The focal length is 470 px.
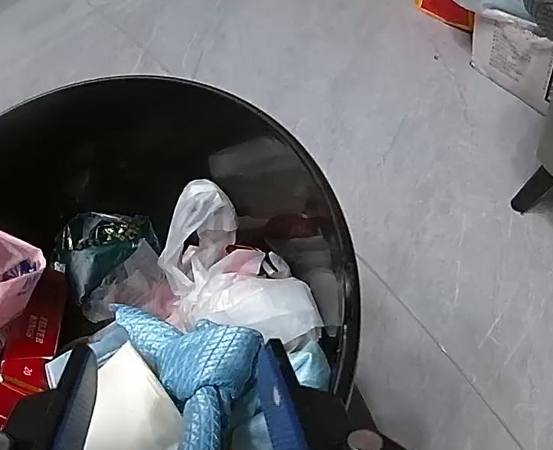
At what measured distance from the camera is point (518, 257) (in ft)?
1.973

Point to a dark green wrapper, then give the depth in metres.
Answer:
(106, 251), 0.228 metres

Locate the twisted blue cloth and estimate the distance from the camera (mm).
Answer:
(205, 389), 151 mm

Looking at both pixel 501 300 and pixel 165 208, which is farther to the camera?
pixel 501 300

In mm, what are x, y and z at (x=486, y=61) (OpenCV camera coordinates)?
(396, -292, 768)

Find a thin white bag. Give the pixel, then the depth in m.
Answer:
[220,266], 0.236 m

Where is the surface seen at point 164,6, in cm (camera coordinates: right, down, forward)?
(-26.4, -55.7, 108.1)

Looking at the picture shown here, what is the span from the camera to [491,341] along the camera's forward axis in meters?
0.545

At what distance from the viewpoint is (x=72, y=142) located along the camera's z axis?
0.738ft

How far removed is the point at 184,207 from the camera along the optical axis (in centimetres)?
23.9

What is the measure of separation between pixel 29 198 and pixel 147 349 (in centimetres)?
12.5

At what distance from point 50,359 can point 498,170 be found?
688 millimetres

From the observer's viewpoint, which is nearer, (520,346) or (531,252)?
(520,346)

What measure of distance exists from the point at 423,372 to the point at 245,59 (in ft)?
2.201

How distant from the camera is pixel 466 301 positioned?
1.903ft

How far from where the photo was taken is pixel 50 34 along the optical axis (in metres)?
1.108

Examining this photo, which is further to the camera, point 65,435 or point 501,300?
point 501,300

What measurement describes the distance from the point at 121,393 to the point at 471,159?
679 mm

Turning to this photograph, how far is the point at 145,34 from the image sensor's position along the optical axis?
1.018 m

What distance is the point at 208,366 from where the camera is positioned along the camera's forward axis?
15.6 centimetres
